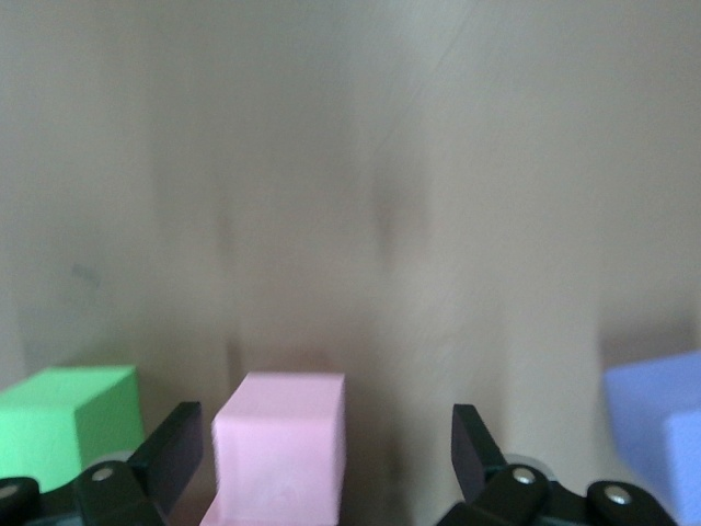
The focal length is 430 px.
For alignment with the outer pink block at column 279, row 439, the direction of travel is left.
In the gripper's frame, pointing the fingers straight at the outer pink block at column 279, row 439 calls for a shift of 0.028 meters to the left and 0.031 meters down.
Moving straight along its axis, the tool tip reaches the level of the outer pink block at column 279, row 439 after 0.050 meters.
